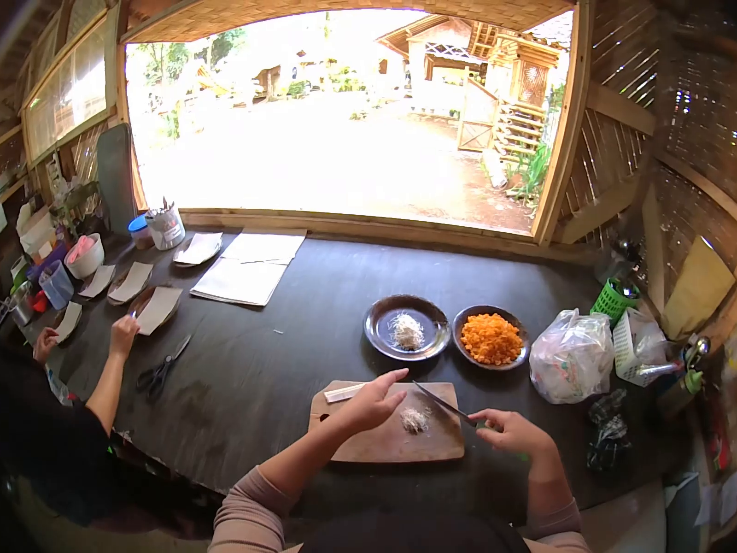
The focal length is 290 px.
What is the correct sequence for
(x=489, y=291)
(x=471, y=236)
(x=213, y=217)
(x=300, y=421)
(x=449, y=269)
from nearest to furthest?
(x=300, y=421) < (x=489, y=291) < (x=449, y=269) < (x=471, y=236) < (x=213, y=217)

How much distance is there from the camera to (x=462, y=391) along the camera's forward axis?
1.713 feet

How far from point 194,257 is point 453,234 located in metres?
0.842

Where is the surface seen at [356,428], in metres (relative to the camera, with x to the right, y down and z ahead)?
(-0.019, 0.211, 0.358)

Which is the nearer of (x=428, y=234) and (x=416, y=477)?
(x=416, y=477)

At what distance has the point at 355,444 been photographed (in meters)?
0.422

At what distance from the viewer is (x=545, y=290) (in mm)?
761

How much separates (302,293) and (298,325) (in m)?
0.102

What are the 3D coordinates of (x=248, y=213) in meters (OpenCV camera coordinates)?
(-0.438, -0.226, 0.953)

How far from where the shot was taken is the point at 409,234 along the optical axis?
36.02 inches

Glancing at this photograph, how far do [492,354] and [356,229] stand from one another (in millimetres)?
573

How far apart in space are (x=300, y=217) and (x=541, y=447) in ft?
2.975

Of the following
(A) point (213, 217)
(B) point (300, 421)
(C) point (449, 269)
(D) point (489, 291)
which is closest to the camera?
(B) point (300, 421)

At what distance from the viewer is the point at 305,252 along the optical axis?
0.848 meters

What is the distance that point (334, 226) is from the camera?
0.923 m

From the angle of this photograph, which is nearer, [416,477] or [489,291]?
[416,477]

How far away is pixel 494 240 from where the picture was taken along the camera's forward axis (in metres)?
0.876

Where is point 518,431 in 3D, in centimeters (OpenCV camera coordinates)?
(22.3, 23.5, 34.0)

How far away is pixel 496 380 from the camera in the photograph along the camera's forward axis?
0.532m

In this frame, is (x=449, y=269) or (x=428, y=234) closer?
(x=449, y=269)

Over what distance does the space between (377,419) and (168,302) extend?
63.3cm

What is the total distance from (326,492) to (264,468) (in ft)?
0.398

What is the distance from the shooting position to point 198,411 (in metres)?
0.443
